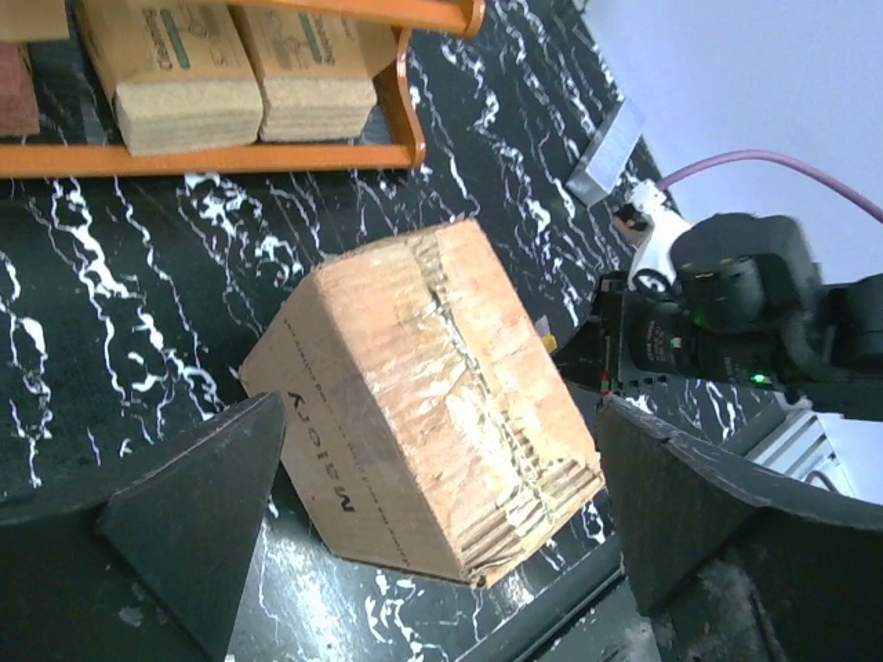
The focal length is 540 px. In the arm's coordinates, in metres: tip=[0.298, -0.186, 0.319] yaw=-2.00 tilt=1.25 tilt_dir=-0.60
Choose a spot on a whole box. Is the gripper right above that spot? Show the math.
Whole box: pixel (439, 455)
Where the gripper would land: (251, 481)
Gap right in the image ≈ 0.049 m
Gap up in the image ≈ -0.001 m
Image right, in the arm's axes = (cos(yaw), sin(yaw)) = (cos(-2.00), sin(-2.00)) = (-0.416, -0.909)
Image up, in the arm's axes = (-sin(yaw), cos(yaw)) = (0.909, -0.416)
Move = gap right * image right + gap up * image up = 0.049 * (-0.416, -0.909) + (-0.001) * (0.909, -0.416) = (-0.021, -0.044) m
New position = tip + move = (0.298, -0.186) + (-0.021, -0.044) = (0.277, -0.230) m
Length of the move = sqrt((-0.021)^2 + (-0.044)^2) = 0.049 m
Lined up (within 0.02 m)? 0.049 >= 0.02, so no
